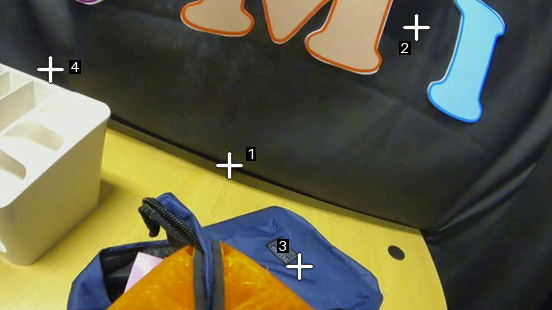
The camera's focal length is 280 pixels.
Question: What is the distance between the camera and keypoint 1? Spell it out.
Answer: twenty-six inches

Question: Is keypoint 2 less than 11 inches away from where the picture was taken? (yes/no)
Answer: no

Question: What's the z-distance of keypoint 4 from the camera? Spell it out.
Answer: seventeen inches

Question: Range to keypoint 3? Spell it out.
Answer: fifteen inches

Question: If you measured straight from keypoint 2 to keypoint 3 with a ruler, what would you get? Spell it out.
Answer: nineteen inches

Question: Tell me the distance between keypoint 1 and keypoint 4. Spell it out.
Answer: twenty inches

